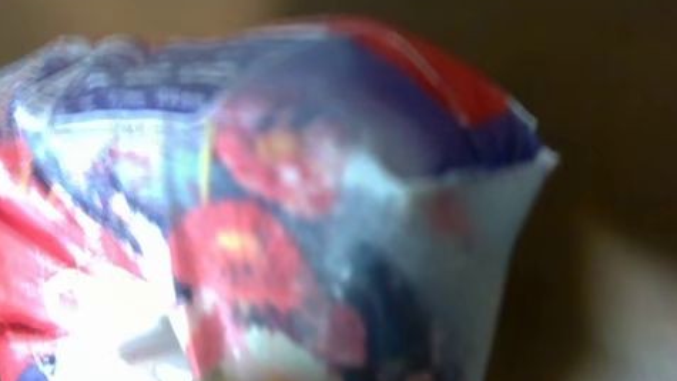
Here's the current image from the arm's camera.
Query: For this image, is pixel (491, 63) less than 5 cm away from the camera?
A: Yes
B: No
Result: B: No
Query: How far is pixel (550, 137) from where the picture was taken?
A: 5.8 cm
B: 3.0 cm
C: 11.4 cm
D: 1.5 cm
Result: C: 11.4 cm
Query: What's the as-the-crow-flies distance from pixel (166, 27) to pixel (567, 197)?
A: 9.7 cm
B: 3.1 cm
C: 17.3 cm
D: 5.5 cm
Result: C: 17.3 cm
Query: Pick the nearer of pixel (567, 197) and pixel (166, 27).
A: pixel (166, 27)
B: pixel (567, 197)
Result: B: pixel (567, 197)
